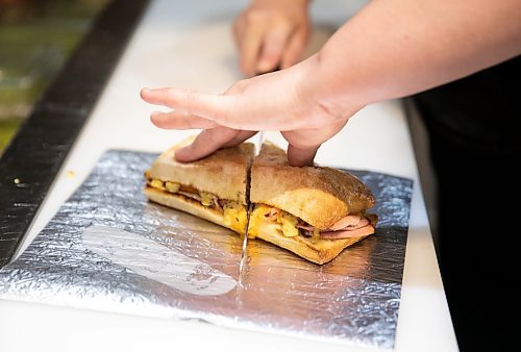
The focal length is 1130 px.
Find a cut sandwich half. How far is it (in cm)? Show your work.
Location: (307, 206)
Edges: (251, 183), (371, 233)
Size in the image = sqrt((371 - 251)**2 + (233 - 183)**2) = 130 px
Real size ~ 10.6 cm
Distance from the camera = focal length * real size / size in the image = 1130 * 10.6 / 130 = 92.1 cm
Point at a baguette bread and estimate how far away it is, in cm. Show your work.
Location: (306, 189)
Edges: (251, 172), (373, 205)
Size in the image = sqrt((373 - 251)**2 + (205 - 172)**2) = 126 px
Real size ~ 10.3 cm
Distance from the camera = focal length * real size / size in the image = 1130 * 10.3 / 126 = 92.4 cm
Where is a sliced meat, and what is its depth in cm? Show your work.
Location: (347, 233)
Edges: (320, 236), (373, 229)
Size in the image = sqrt((373 - 320)**2 + (236 - 229)**2) = 53 px
Real size ~ 4.4 cm
Distance from the camera = focal length * real size / size in the image = 1130 * 4.4 / 53 = 93.8 cm
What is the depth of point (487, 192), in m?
1.195
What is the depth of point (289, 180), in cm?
91.7
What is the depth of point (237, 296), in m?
0.855
